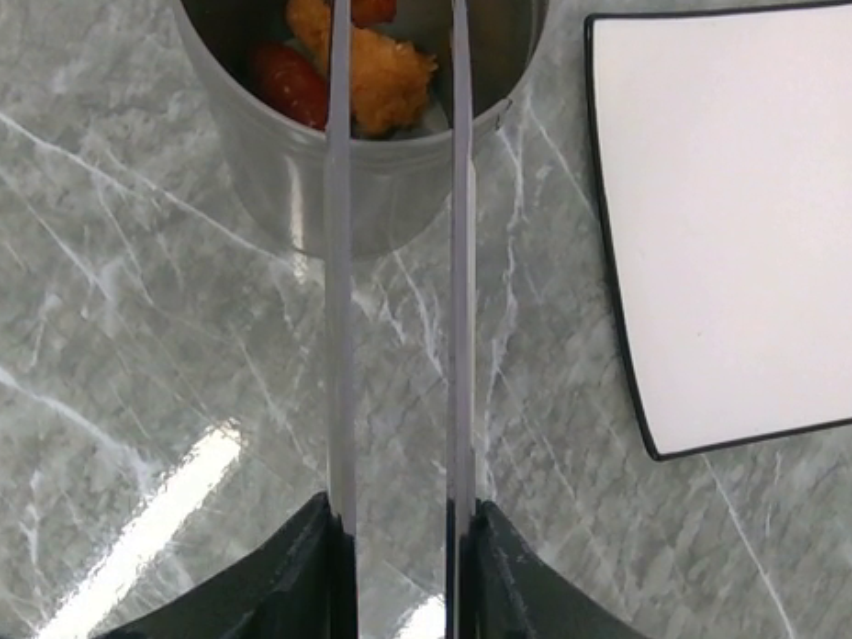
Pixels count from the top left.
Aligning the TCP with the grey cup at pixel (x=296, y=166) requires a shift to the left.
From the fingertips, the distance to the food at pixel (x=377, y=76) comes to 22.4 cm.
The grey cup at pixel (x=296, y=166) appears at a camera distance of 21.3 cm.
